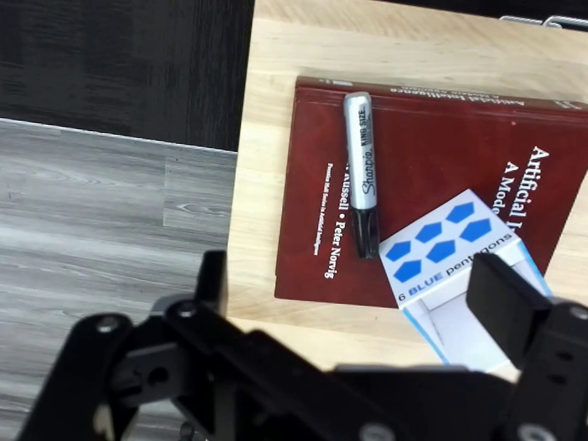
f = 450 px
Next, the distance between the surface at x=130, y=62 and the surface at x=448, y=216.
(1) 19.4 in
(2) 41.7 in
(2) 41.7 in
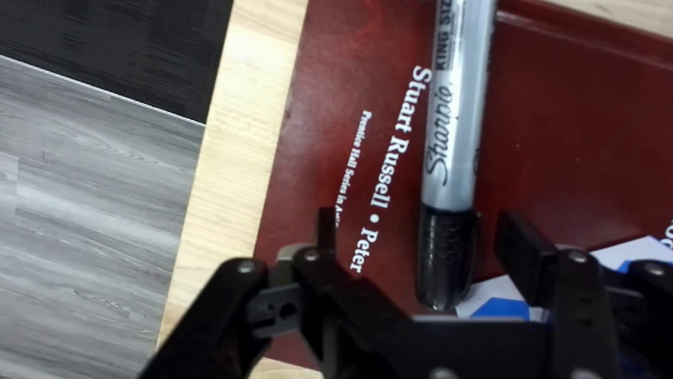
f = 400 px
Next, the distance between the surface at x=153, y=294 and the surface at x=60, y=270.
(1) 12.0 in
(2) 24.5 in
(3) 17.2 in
(1) 12.0 in
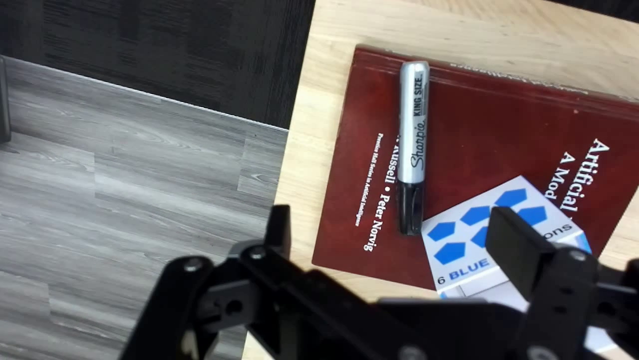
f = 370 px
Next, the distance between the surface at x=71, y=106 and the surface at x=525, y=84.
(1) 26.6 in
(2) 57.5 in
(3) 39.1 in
(2) 57.5 in
